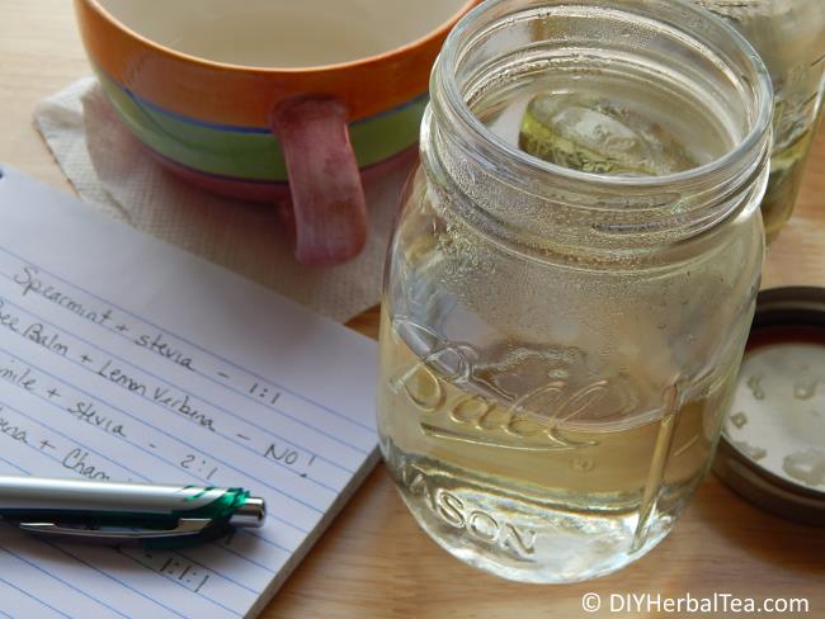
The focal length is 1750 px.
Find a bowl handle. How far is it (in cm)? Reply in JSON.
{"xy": [321, 180], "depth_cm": 47.7}
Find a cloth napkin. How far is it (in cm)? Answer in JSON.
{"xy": [210, 215], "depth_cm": 53.9}
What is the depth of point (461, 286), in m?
0.426
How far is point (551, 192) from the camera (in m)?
0.384
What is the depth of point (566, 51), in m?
0.438
